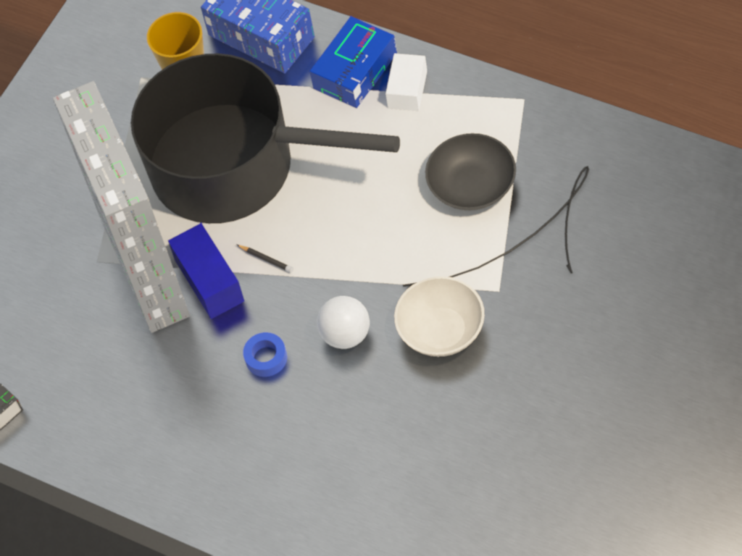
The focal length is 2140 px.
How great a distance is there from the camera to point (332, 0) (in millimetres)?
3839

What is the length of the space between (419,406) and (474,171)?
35.4 cm

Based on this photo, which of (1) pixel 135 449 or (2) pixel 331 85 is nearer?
(1) pixel 135 449

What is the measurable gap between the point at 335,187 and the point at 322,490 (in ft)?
1.457

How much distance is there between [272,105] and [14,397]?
1.728 ft

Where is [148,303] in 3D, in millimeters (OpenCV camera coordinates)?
(-283, 33, 2713)

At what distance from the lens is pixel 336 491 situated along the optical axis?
2.630 meters

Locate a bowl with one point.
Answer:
(470, 171)

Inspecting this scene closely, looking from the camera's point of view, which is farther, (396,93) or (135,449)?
(396,93)

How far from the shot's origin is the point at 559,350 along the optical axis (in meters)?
2.698

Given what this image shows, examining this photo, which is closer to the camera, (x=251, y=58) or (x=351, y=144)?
(x=351, y=144)

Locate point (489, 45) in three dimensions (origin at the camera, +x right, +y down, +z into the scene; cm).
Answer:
(20.8, -40.9, 375.3)

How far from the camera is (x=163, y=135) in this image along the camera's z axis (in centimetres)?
292.5

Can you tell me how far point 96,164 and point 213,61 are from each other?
35.2 cm

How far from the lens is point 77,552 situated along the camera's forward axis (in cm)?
237.2

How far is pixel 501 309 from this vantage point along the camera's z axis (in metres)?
2.737

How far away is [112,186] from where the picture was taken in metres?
2.546

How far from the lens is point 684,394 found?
8.688 ft
